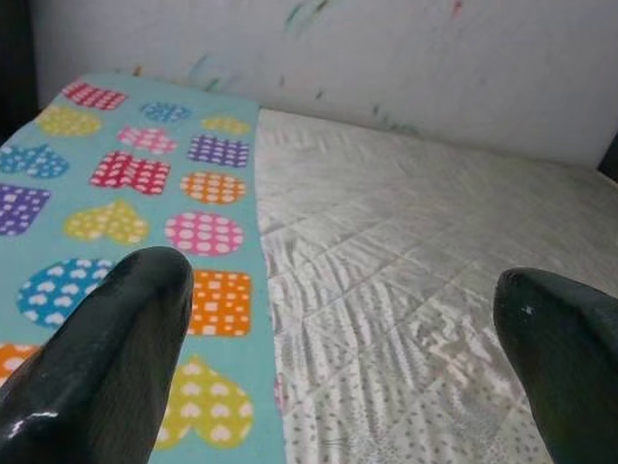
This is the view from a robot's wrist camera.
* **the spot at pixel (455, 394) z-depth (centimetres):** 59.1
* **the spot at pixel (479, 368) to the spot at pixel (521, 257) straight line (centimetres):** 39.6
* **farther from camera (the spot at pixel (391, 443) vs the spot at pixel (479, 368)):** spot at pixel (479, 368)
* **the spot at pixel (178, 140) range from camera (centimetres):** 105.0
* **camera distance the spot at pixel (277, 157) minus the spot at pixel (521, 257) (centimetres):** 15.7
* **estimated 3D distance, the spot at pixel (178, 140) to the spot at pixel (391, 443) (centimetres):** 78.7
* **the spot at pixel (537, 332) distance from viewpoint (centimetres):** 8.4
